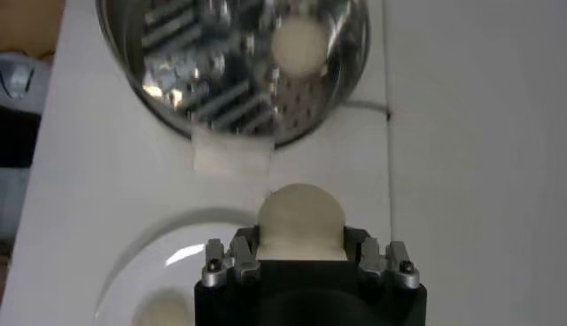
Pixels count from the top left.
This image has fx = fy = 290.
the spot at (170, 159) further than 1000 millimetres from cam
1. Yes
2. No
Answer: 2.
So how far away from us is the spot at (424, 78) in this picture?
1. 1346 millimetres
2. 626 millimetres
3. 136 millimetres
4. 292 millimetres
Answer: 2.
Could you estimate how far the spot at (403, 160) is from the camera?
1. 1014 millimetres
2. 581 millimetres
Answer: 2.
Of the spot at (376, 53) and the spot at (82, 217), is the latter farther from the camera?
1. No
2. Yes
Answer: 1.
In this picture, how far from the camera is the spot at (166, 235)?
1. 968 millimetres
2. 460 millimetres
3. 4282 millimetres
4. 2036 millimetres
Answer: 2.
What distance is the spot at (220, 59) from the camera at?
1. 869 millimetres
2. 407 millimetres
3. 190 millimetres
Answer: 2.
